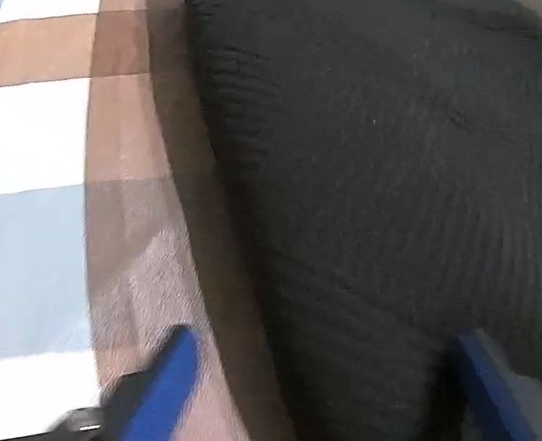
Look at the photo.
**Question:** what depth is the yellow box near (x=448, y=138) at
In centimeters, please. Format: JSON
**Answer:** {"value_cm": null}

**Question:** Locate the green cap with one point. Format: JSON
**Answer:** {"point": null}

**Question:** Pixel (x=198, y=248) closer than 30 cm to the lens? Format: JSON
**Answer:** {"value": true}

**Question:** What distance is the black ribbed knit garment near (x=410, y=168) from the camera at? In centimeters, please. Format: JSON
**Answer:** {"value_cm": 16.3}

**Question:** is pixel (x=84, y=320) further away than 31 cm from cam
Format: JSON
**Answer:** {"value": false}

